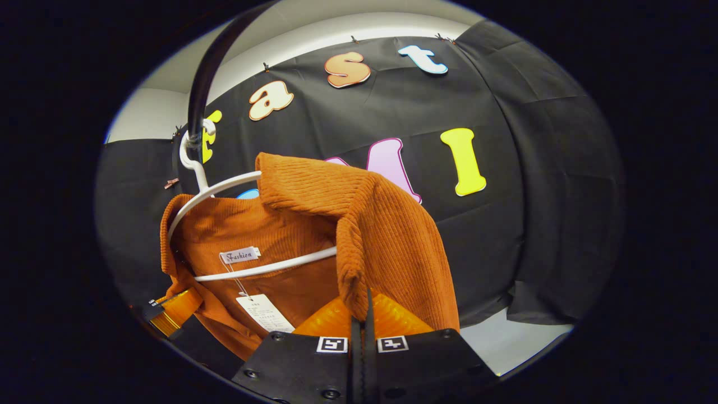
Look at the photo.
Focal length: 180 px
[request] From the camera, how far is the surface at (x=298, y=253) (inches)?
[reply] Close to 5.6 inches.
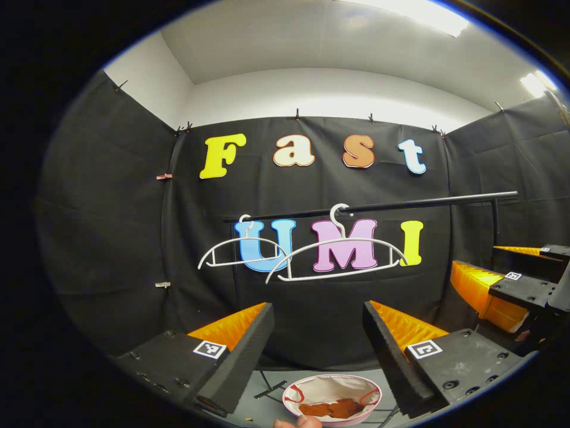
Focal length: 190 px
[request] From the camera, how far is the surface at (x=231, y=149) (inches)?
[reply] Close to 43.8 inches.
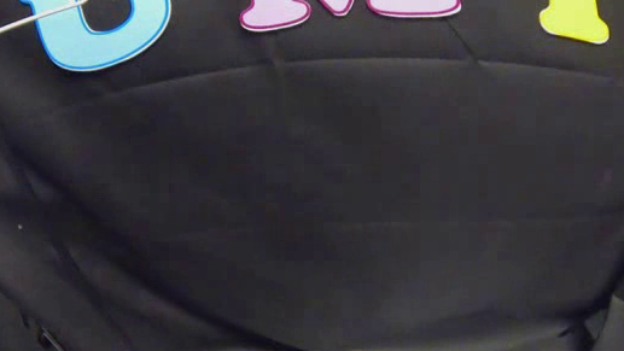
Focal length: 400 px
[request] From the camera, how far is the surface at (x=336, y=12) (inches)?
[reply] Close to 21.3 inches.
